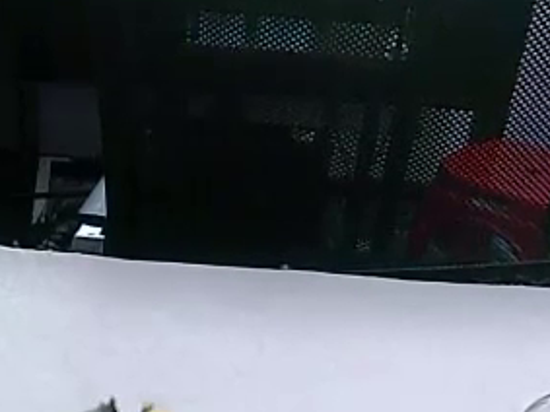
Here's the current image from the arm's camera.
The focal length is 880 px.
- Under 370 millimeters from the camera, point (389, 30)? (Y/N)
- N
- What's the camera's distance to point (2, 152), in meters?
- 2.032 meters
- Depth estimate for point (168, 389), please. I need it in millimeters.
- 455 millimeters
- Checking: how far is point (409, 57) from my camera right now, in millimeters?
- 722 millimeters
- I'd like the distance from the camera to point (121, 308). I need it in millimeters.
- 519 millimeters
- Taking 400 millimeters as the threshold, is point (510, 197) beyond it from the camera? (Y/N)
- Y
